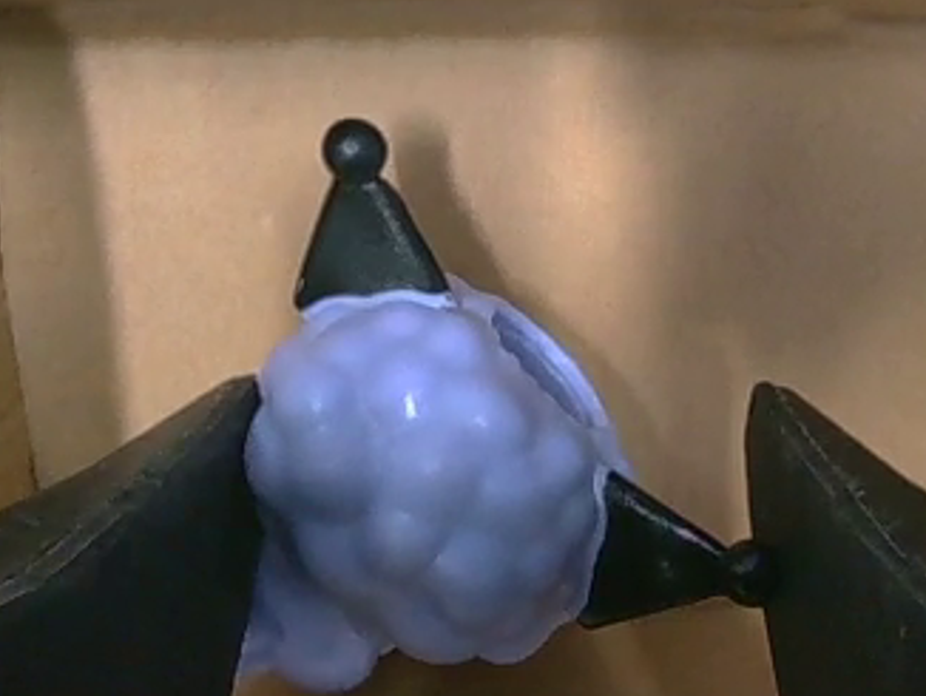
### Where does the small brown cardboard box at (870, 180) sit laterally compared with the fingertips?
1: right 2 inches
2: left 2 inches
1

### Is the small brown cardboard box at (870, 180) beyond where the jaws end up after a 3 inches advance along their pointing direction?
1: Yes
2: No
2

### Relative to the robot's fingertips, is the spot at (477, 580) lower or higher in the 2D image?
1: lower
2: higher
1

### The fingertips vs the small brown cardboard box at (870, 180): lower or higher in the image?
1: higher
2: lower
2

